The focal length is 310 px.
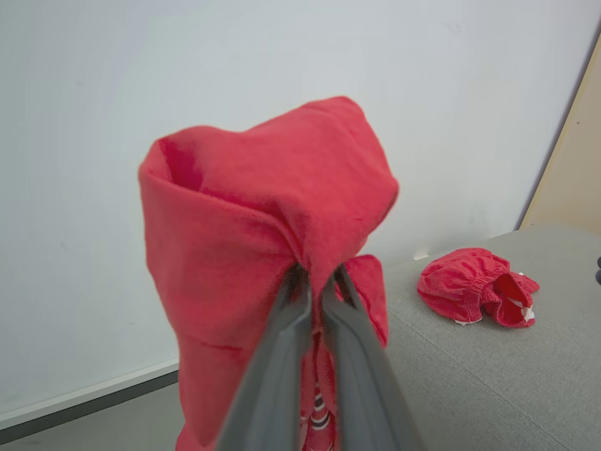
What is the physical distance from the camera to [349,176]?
10.0 cm

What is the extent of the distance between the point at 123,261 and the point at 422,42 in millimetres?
777

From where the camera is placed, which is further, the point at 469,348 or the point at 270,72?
the point at 270,72

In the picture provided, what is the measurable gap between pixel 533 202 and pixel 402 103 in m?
0.964

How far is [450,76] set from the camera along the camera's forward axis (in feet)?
2.559

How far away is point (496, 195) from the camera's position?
115.7 cm

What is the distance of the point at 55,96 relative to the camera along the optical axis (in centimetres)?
39.7

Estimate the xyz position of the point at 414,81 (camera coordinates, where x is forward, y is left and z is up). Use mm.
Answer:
(731, -275, 345)

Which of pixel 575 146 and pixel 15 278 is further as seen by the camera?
pixel 575 146

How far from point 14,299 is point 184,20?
0.488 m

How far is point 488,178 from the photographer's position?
1078 mm

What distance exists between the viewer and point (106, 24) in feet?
1.310

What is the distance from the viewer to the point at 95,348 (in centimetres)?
55.2

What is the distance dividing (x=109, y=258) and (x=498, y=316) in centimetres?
62.5

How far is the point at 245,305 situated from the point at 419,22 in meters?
0.798

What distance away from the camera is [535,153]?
1188mm

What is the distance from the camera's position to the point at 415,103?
75.9cm

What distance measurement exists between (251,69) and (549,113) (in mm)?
1199

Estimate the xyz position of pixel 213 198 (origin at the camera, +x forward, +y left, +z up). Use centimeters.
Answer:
(9.2, 2.6, 0.8)

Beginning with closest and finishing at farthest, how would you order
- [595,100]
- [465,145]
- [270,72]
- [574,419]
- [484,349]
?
[574,419] < [484,349] < [270,72] < [465,145] < [595,100]

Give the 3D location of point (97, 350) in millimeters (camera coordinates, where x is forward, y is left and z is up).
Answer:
(555, 377, -233)

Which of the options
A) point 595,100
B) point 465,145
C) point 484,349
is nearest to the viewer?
point 484,349

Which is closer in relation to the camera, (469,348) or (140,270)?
(469,348)
